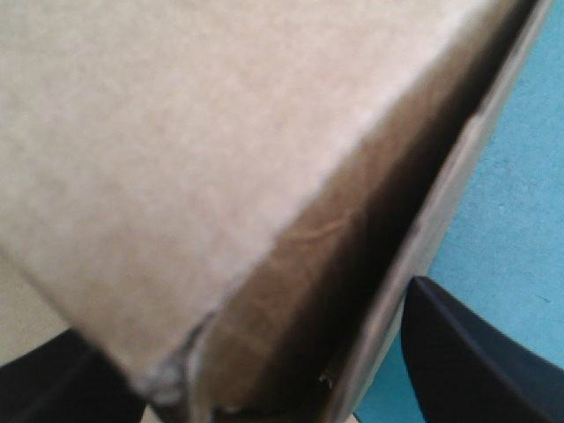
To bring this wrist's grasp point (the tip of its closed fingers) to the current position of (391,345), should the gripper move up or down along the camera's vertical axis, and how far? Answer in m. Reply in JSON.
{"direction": "down", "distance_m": 0.047}

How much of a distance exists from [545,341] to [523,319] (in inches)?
0.50

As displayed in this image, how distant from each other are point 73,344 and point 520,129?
239 mm

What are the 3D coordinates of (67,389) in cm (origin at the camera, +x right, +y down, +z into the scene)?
(-3.3, 3.1, 6.8)

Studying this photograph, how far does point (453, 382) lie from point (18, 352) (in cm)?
27.5

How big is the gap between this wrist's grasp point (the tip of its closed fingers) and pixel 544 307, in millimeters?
158

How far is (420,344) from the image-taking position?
10.8 cm

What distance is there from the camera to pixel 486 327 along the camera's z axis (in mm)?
92

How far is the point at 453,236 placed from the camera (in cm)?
23.3

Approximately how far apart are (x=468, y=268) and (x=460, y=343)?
0.152 m

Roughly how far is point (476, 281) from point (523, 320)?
27mm

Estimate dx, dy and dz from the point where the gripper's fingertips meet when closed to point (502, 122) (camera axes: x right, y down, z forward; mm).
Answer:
(121, -70, 120)

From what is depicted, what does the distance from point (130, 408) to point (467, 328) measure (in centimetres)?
7.5

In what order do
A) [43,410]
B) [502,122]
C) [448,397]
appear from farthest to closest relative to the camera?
[502,122]
[448,397]
[43,410]

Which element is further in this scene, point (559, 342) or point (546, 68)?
point (546, 68)

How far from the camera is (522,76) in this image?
0.247 metres

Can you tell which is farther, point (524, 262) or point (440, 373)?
point (524, 262)

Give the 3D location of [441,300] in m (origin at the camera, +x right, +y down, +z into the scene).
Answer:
(0.038, 0.026, 0.104)

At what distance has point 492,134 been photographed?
242 mm

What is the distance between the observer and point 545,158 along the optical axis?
23.2 centimetres

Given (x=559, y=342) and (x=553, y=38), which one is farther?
(x=553, y=38)

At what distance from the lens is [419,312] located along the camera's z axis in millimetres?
109

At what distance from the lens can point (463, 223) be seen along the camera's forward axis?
0.233 metres

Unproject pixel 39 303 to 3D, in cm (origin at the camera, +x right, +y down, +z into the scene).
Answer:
(-15.2, 7.1, 27.7)

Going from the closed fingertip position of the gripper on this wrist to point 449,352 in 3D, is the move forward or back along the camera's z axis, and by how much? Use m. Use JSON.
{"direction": "back", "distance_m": 0.029}

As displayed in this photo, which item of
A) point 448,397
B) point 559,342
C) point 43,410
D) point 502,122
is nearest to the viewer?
point 43,410

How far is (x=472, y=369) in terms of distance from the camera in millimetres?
83
